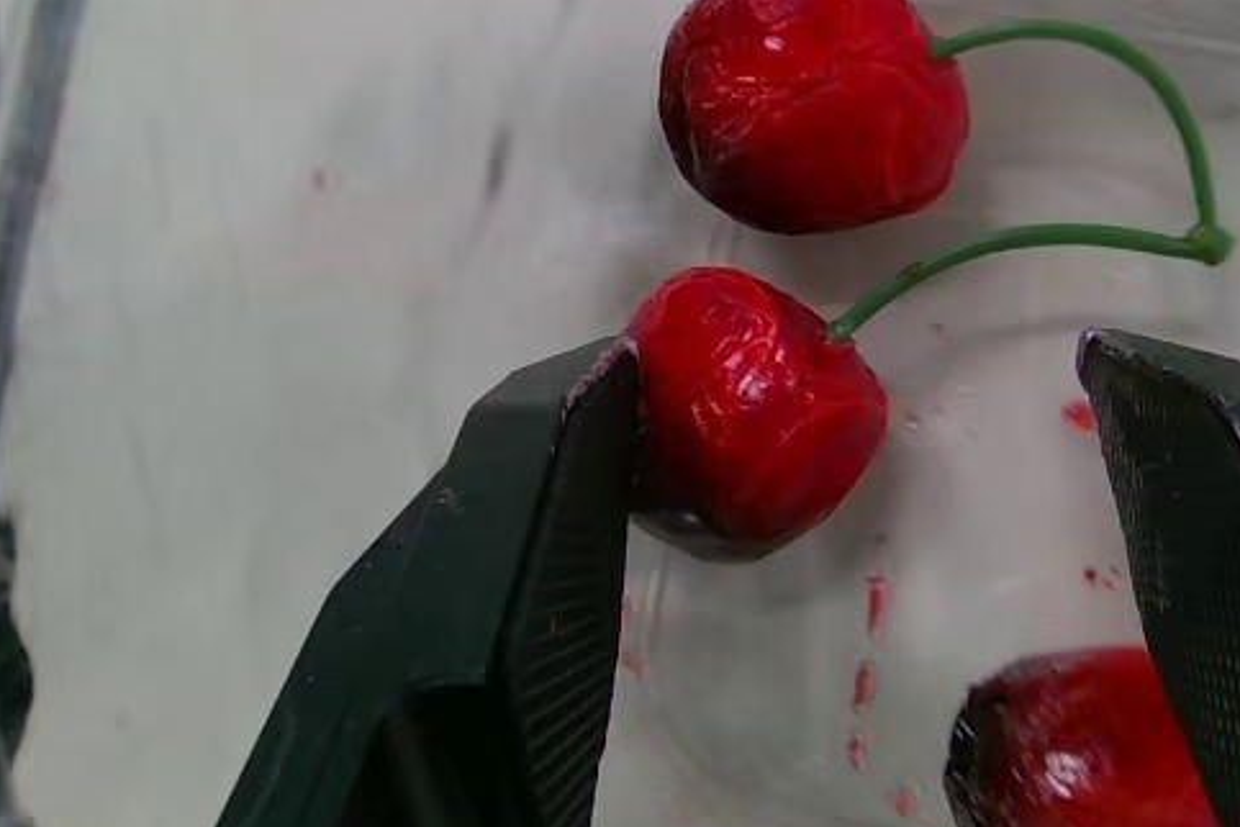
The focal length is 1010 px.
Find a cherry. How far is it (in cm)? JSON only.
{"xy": [753, 407], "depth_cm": 10.0}
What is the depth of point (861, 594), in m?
0.114
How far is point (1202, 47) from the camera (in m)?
0.112
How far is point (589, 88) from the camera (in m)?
0.126
